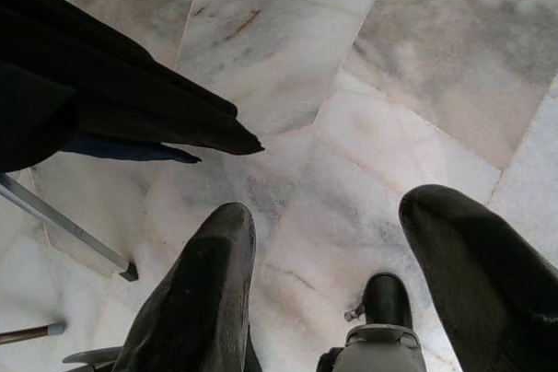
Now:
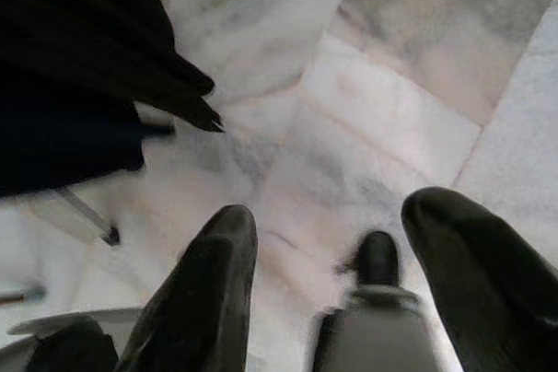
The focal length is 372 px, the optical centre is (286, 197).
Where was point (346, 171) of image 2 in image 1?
[363, 213]
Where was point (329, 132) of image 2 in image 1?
[345, 172]
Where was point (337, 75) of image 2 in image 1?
[353, 114]
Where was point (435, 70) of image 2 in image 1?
[453, 111]
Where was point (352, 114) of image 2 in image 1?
[368, 155]
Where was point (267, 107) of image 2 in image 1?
[282, 145]
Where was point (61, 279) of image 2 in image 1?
[81, 311]
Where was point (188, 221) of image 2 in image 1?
hidden
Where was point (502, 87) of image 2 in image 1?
[523, 130]
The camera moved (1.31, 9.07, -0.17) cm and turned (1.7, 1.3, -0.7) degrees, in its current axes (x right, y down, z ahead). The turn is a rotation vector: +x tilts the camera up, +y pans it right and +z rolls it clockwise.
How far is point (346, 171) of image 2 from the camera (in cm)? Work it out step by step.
Match in image 1: (363, 213)
Lens distortion: small
Corrected for the turn = (363, 213) rotated by (-1.7, -1.3, 0.7) degrees = (354, 225)
Disparity in y = 225 - 171 = 54 px
Pixels from centre = 225 - 197 = 28 px
Depth = (focal length × move down - pixels from centre × move ahead) / disparity = (372 × 9.07 - 28 × (-0.17)) / 54 = (3374.04 - (-4.76)) / 54 = 3378.8 / 54 = 62.6 cm
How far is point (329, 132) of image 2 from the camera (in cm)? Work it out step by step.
Match in image 1: (345, 172)
Lens distortion: small
Corrected for the turn = (345, 172) rotated by (-1.7, -1.3, 0.7) degrees = (337, 184)
Disparity in y = 184 - 132 = 52 px
Pixels from centre = 184 - 197 = -13 px
Depth = (focal length × move down - pixels from centre × move ahead) / disparity = (372 × 9.07 - (-13) × (-0.17)) / 52 = (3374.04 - 2.21) / 52 = 3371.83 / 52 = 64.8 cm
